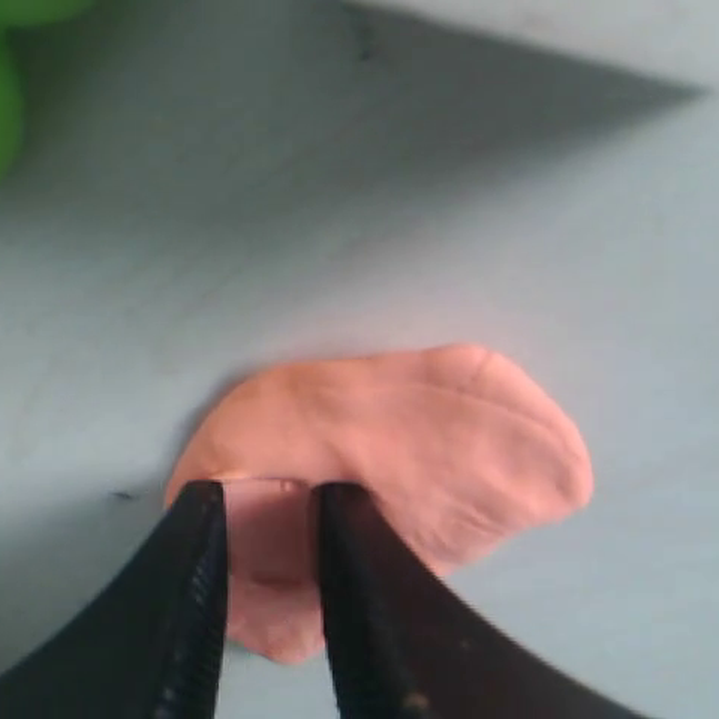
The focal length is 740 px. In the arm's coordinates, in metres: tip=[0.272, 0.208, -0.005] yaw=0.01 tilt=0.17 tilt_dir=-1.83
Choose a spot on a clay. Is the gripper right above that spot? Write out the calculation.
Clay: at (469, 457)
Where the gripper would land: (275, 538)
Error right in the picture ≈ 0.028 m
Error up in the picture ≈ 0.020 m
Picture right, in the arm's axes = (cos(yaw), sin(yaw)) = (cos(0.01), sin(0.01)) = (1.000, 0.010)
Picture up, in the arm's axes = (-sin(yaw), cos(yaw)) = (-0.010, 1.000)
Move = error right × picture right + error up × picture up = 0.028 × (1.000, 0.010) + 0.020 × (-0.010, 1.000) = (0.028, 0.020) m
Goal = tip + move = (0.272, 0.208) + (0.028, 0.020) = (0.300, 0.228) m
Length of the move = √(0.028² + 0.020²) = 0.034 m
Lined up (within 0.02 m)? 0.034 ≥ 0.02, so no
